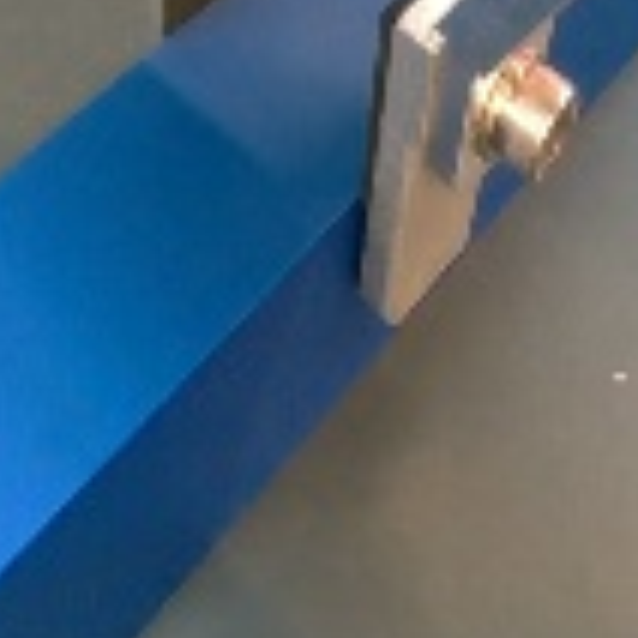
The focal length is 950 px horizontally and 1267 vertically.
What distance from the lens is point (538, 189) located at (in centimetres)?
18.3

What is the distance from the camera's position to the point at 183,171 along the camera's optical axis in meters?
0.146

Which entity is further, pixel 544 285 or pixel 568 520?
pixel 544 285

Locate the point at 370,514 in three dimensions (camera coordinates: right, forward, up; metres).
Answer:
(0.008, 0.147, -0.023)

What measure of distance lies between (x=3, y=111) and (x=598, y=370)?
12.0cm

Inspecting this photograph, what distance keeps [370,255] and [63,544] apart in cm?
5.8

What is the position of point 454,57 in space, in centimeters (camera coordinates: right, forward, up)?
(1.7, 12.5, 2.6)

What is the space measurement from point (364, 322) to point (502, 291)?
30 millimetres

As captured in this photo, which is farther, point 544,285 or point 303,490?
point 544,285

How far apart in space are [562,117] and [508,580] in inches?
2.04

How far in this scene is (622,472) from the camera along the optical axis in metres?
0.154

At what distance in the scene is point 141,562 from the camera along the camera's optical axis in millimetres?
144

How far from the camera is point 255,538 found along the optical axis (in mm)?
144

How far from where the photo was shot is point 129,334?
13.0 centimetres

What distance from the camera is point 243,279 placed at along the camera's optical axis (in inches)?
5.36

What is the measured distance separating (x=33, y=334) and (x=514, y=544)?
76mm

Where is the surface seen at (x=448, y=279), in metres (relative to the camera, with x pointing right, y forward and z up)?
(0.023, 0.171, 0.005)

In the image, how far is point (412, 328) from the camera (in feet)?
0.543

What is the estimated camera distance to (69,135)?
14.8 centimetres

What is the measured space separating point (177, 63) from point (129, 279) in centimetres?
3.7
